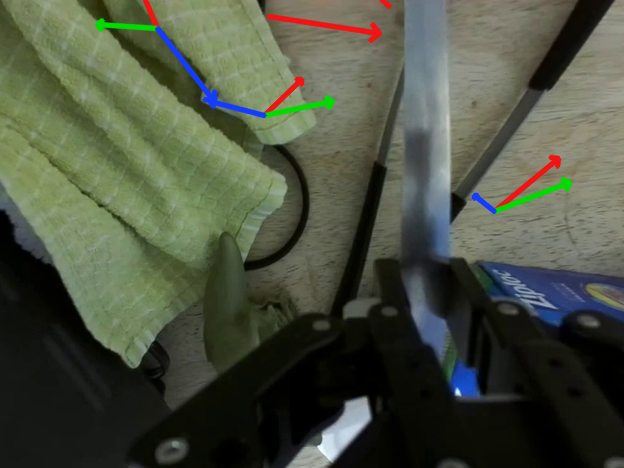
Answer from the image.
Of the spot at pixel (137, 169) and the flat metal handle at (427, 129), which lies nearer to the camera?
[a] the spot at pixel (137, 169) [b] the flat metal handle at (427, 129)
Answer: b
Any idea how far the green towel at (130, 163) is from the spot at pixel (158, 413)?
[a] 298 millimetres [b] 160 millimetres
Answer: b
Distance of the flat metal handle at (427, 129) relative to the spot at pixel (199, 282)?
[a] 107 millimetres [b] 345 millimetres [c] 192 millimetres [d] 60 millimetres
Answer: c
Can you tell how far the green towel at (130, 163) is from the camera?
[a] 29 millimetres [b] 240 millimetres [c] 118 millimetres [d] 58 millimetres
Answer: b
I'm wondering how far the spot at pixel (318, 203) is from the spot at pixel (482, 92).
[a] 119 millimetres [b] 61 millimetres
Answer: a
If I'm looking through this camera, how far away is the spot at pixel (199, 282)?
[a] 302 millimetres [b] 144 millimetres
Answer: a
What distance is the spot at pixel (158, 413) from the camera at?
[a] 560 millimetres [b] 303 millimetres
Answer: b
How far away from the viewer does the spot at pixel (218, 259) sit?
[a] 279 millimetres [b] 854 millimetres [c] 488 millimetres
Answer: a
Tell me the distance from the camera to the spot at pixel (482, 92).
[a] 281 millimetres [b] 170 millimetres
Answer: a
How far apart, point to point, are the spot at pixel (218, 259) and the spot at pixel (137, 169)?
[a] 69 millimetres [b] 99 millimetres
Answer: a
